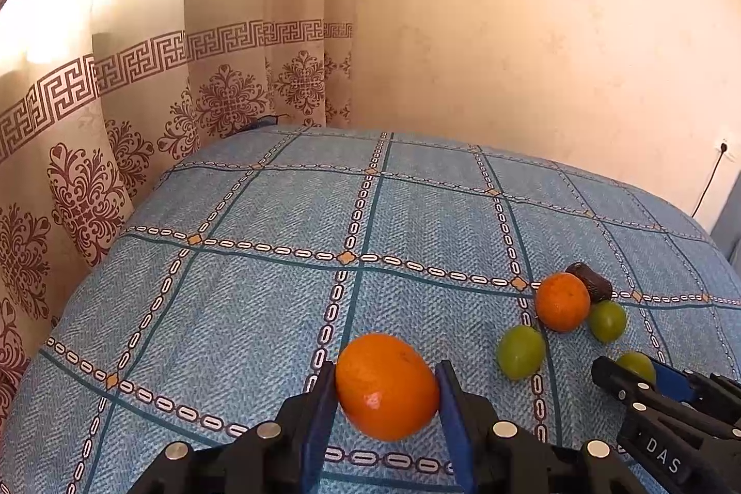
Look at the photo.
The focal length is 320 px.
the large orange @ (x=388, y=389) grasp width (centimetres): 3
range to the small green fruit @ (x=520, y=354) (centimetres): 16
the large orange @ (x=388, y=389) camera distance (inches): 4
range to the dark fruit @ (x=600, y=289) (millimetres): 192
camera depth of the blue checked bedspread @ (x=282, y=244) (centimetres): 23
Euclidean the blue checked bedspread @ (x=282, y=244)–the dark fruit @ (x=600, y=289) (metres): 0.24
